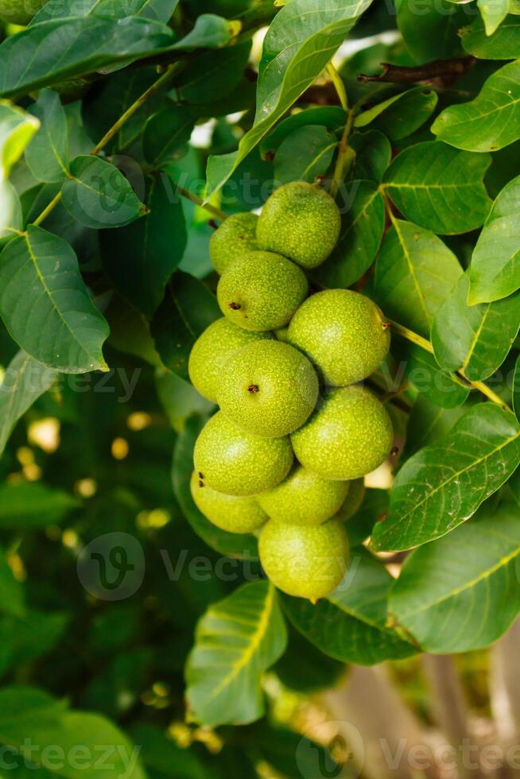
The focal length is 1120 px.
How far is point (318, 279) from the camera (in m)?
0.55
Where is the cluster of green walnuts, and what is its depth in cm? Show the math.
Location: (287, 392)
Edge pixels: (284, 185), (296, 595)
Apparent size = √((296 - 284)² + (595 - 185)²) = 410 px
Physical size ≈ 19.0 cm
Distance = focal length · physical size / apparent size = 1120 · 19.0 / 410 = 51.9 cm
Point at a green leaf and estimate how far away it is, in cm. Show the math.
Location: (235, 656)
Edge pixels: (208, 726), (262, 581)
Apparent size = √((262 - 208)² + (726 - 581)²) = 155 px
Physical size ≈ 8.9 cm
Distance = focal length · physical size / apparent size = 1120 · 8.9 / 155 = 64.3 cm
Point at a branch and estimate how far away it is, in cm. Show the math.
Location: (423, 71)
Edge pixels: (358, 79), (472, 66)
Apparent size = √((472 - 358)² + (79 - 66)²) = 115 px
Physical size ≈ 5.9 cm
Distance = focal length · physical size / apparent size = 1120 · 5.9 / 115 = 57.5 cm
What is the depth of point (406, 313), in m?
0.54
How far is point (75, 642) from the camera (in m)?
0.92
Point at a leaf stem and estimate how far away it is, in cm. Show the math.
Location: (117, 129)
Edge pixels: (36, 226), (180, 65)
Apparent size = √((180 - 36)² + (226 - 65)²) = 216 px
Physical size ≈ 10.3 cm
Distance = focal length · physical size / apparent size = 1120 · 10.3 / 216 = 53.4 cm
